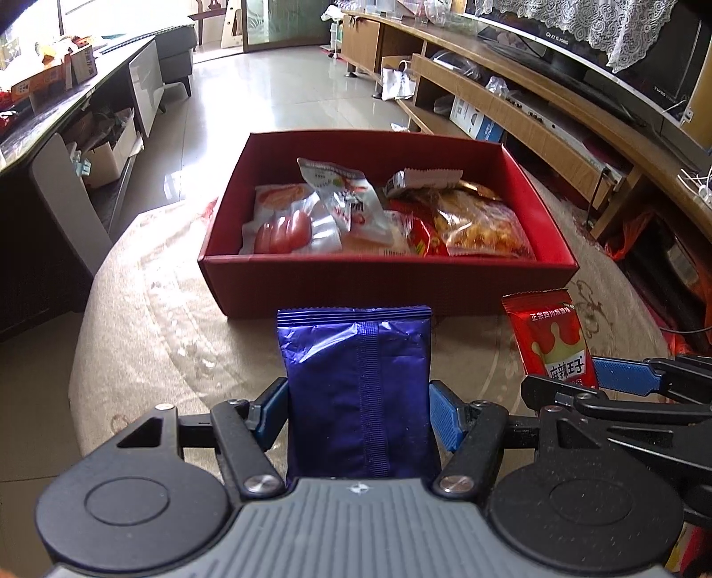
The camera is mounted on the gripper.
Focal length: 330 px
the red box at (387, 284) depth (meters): 0.225
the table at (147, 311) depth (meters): 0.246
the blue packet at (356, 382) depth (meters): 0.143
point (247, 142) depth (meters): 0.281
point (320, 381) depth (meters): 0.142
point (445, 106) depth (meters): 0.839
